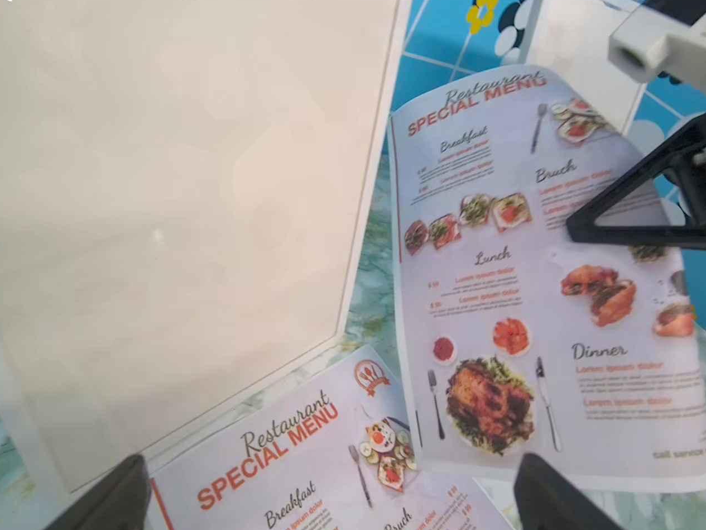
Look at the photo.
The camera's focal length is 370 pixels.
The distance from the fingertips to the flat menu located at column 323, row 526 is 19.3 cm.
